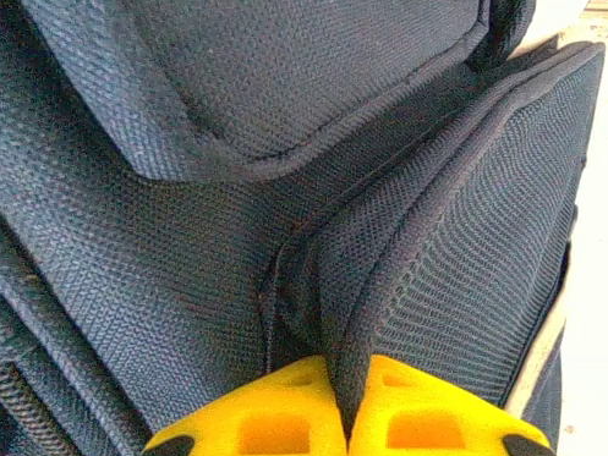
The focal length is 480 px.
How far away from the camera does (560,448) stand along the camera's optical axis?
53.6 centimetres

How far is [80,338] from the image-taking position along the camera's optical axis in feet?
0.270

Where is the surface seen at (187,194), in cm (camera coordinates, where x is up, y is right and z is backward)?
(0.6, -1.9, -8.2)

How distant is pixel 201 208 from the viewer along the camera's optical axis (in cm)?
8.4

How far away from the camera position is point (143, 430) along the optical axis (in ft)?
0.302

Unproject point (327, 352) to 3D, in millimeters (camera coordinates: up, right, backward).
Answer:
(-20, 4, -78)

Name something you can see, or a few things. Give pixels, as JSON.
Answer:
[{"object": "student bag", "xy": [306, 94]}]

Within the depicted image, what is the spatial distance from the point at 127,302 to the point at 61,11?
44 mm

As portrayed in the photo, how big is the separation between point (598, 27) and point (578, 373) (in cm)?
44.2

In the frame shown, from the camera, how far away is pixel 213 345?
0.088 metres

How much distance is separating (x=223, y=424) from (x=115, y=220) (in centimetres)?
3.4

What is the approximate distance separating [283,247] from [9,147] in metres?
0.050

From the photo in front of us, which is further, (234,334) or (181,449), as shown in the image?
(234,334)

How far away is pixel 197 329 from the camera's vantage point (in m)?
0.086

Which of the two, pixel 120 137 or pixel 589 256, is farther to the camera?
pixel 589 256

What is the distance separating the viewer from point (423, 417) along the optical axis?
0.232 feet

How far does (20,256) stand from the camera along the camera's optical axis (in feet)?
0.243

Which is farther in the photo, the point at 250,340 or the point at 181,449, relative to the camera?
the point at 250,340
